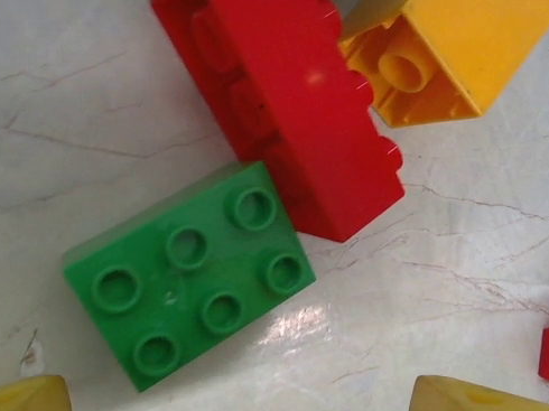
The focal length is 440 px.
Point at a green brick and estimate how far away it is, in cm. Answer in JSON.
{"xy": [179, 277], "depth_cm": 9.1}
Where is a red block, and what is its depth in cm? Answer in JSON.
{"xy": [254, 36], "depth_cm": 7.8}
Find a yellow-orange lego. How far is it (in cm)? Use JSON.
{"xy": [438, 36], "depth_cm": 9.2}
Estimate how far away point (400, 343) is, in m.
0.140
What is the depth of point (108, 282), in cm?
8.6
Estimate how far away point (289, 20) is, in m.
0.080
